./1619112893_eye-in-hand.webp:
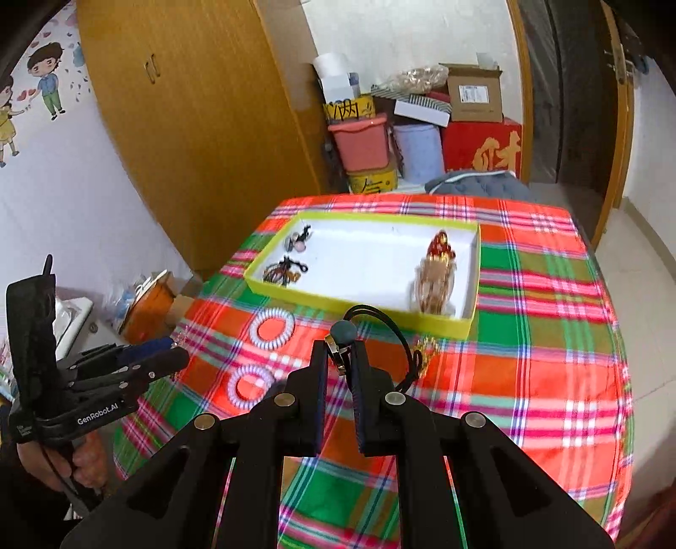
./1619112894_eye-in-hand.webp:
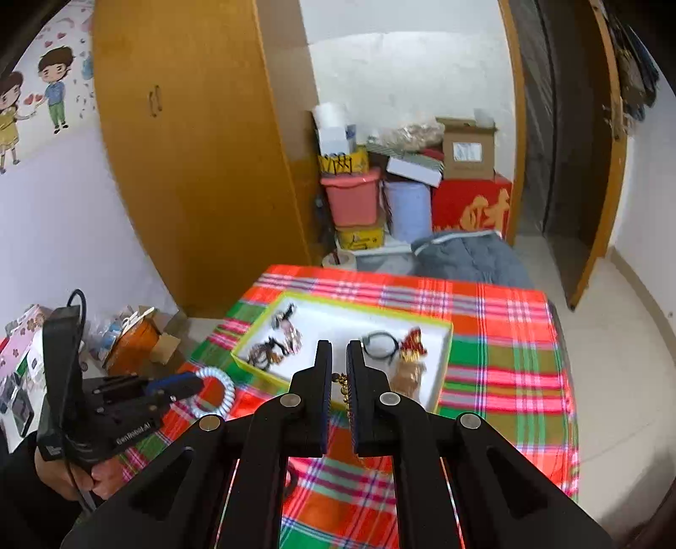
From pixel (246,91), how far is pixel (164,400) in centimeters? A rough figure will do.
About 74 centimeters, straight-line.
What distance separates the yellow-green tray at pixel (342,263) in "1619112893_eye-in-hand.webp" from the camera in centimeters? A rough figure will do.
Close to 34 centimeters.
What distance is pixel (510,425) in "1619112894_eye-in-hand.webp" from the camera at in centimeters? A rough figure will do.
22 centimeters.
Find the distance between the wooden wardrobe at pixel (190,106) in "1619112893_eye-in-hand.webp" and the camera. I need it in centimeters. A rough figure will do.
That's 59 centimeters.
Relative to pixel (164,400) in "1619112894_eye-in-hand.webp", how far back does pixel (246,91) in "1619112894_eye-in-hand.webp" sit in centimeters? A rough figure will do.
It's 37 centimeters farther away.
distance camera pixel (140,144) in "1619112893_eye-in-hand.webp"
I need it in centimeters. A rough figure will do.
Roughly 68 centimeters.
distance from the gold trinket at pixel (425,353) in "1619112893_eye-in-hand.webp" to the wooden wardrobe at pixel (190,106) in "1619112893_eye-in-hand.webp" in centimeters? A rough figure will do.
~91 centimeters
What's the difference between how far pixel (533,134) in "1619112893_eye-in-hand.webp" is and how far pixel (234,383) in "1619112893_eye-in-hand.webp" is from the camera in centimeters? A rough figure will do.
That's about 80 centimeters.
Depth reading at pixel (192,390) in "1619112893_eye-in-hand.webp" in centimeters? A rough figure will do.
Looks like 26 centimeters.
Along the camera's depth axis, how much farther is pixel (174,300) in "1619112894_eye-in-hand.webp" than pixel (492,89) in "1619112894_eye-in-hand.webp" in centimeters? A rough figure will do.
About 41 centimeters.
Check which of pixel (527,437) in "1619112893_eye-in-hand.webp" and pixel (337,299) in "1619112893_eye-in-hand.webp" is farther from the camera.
pixel (337,299) in "1619112893_eye-in-hand.webp"
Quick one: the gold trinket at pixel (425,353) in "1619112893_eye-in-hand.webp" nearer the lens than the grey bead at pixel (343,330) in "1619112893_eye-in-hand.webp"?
no
